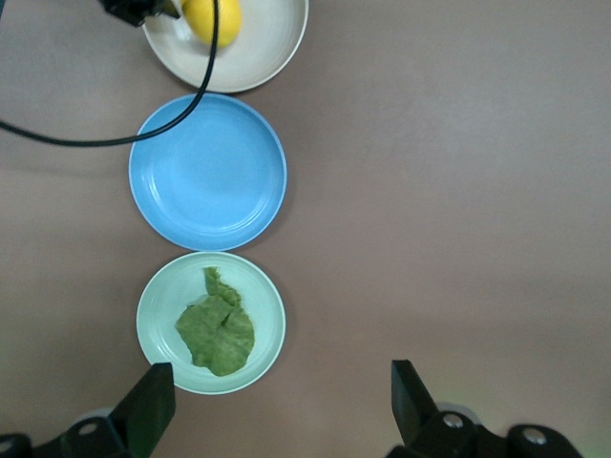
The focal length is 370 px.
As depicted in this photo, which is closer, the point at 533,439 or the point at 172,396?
the point at 533,439

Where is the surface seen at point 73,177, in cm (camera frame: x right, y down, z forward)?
(-30.6, -6.9, 47.9)

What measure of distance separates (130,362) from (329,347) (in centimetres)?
28.4

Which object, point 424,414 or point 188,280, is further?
point 188,280

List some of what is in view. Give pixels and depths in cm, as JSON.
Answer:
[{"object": "mint plate", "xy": [265, 334], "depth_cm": 50.9}, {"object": "lettuce", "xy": [217, 330], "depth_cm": 49.6}]

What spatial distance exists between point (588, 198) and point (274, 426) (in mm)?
545

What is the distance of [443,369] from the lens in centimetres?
53.4

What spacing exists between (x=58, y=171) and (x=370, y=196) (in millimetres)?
410

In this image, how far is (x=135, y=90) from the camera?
46.2 cm

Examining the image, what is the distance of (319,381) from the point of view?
1.748 feet

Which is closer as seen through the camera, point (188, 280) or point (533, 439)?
point (533, 439)

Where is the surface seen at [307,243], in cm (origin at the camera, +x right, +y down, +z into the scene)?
(0.0, 1.8, 50.1)

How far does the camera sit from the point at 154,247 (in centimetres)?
49.5

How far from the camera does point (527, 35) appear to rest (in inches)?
18.01

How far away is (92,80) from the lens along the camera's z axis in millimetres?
459

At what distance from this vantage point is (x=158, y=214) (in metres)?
0.474

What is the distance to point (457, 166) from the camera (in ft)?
1.589

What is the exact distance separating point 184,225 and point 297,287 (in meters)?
0.172
